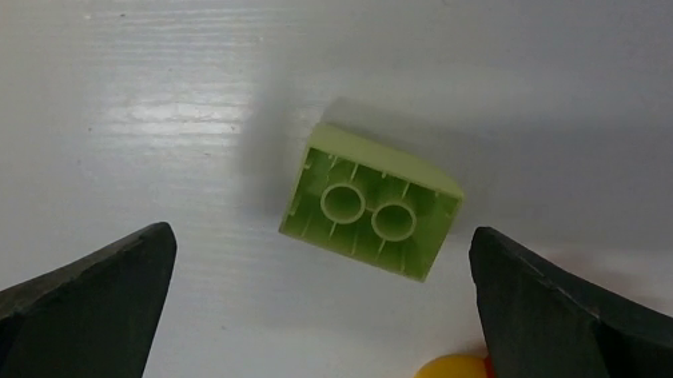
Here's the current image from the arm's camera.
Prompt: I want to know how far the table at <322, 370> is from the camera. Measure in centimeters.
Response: about 20.5 cm

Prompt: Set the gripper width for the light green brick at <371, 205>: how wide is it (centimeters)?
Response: about 4.7 cm

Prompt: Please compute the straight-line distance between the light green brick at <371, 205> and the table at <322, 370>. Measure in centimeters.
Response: about 8.5 cm

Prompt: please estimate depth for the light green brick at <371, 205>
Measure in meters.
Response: about 0.155 m

